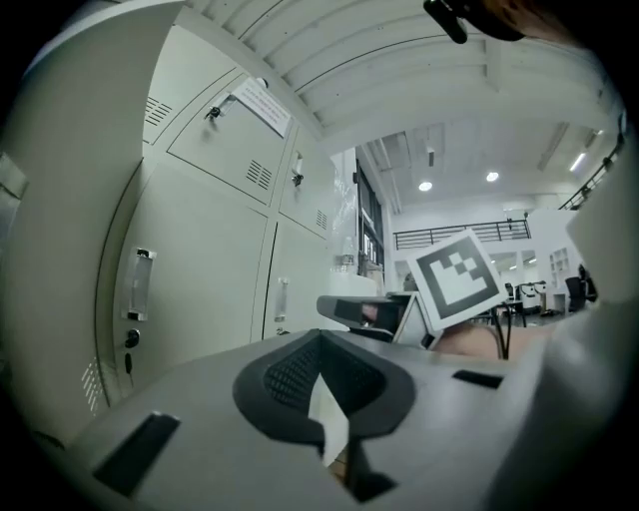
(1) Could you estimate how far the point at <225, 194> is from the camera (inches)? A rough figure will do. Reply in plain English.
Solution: The z-distance from the camera to the point at <225, 194> is 11 inches.
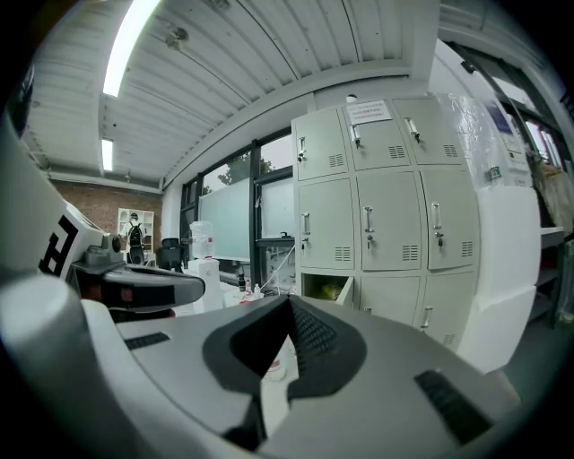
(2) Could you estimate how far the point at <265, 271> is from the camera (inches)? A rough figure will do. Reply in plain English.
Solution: The z-distance from the camera to the point at <265, 271> is 73 inches.
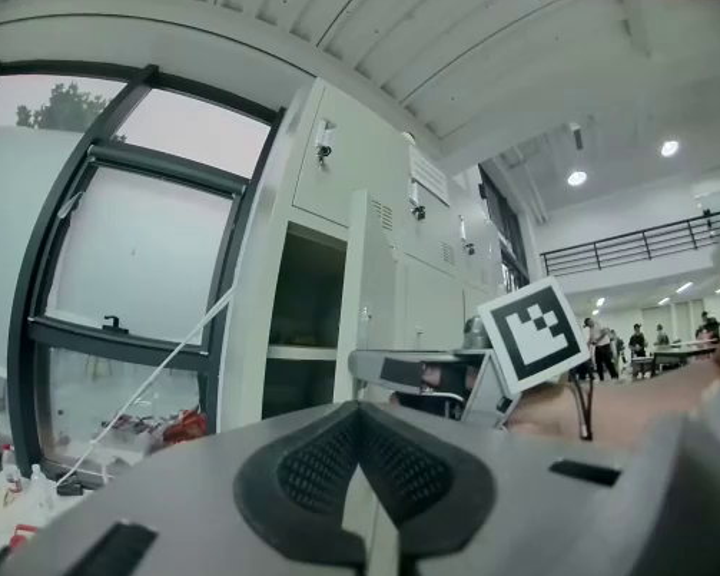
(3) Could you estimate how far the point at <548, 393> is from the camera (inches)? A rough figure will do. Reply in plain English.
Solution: The z-distance from the camera to the point at <548, 393> is 5 inches.
